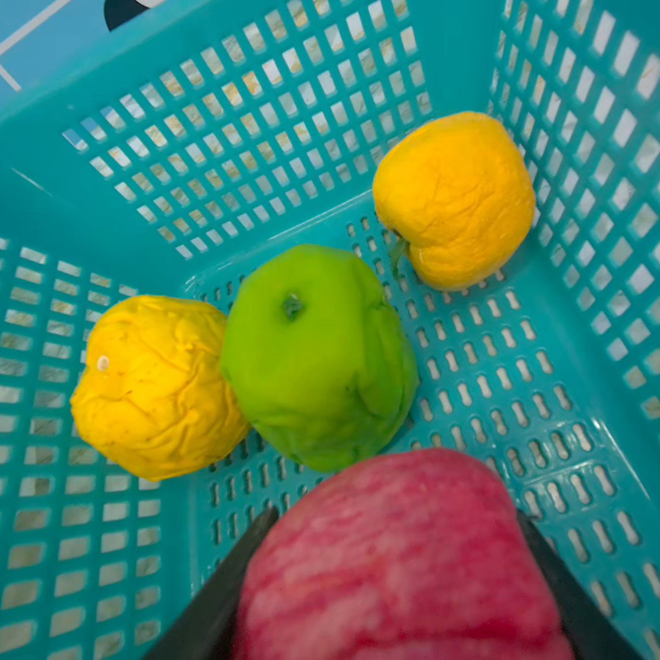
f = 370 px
Q: For a viewer looking at a mirror reflection of this photo, which item sits on the left-hand side, the orange-yellow fruit seen at (456,199) or the green fruit seen at (319,361)?
A: the orange-yellow fruit
Q: A crop window is centered on the red fruit seen at (399,571). To re-center it on the yellow fruit seen at (157,388), which way should it slide, right or left?
A: left
Q: Should a hand pushing the yellow fruit seen at (157,388) toward the gripper rest on its left side, camera's view?
A: yes
Q: Counting sideways only, which of the orange-yellow fruit seen at (456,199) or the green fruit seen at (319,361) sits farther from the left side of the frame?
A: the orange-yellow fruit
